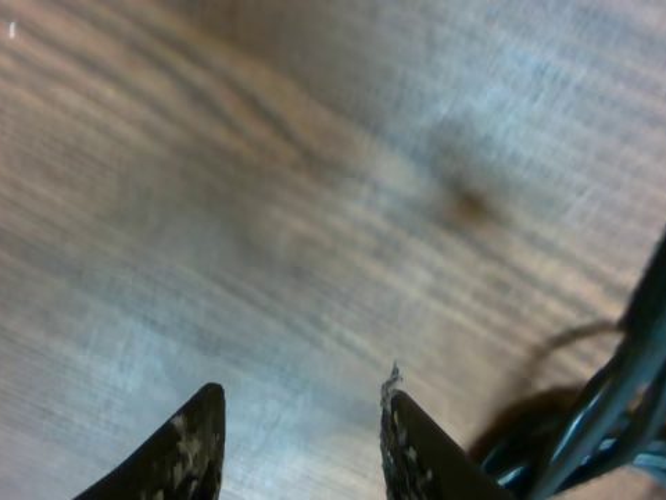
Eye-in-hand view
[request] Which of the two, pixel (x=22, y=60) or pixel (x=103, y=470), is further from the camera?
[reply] pixel (x=103, y=470)
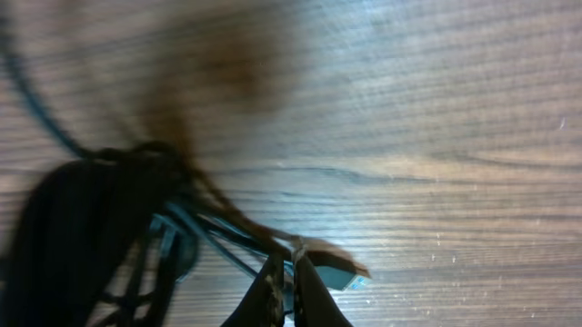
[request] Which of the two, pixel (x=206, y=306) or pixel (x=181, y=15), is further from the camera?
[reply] pixel (x=206, y=306)
